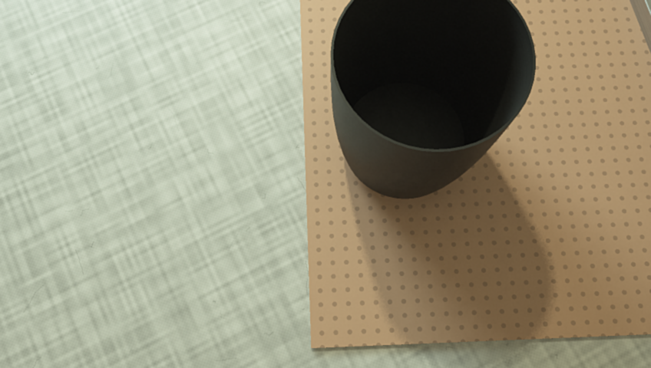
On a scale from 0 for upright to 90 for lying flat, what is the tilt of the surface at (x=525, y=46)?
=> 0 deg
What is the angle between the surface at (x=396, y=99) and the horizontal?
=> 0 deg
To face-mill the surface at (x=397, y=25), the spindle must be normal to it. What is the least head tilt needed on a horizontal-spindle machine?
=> 3 deg
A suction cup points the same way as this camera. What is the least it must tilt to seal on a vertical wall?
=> 75 deg
